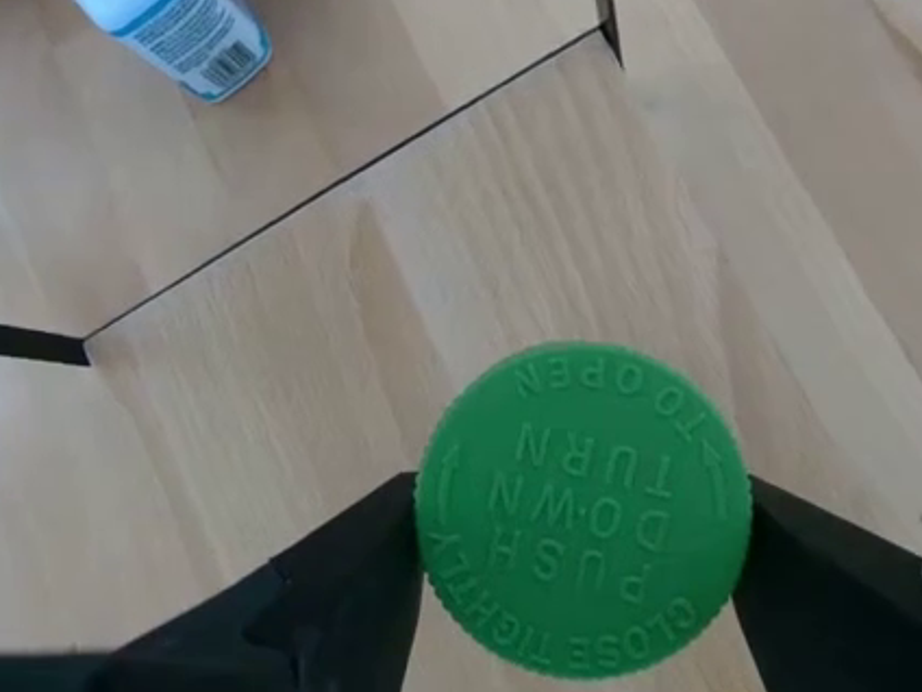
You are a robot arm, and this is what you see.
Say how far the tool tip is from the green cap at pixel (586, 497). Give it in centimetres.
Estimated at 2 centimetres.
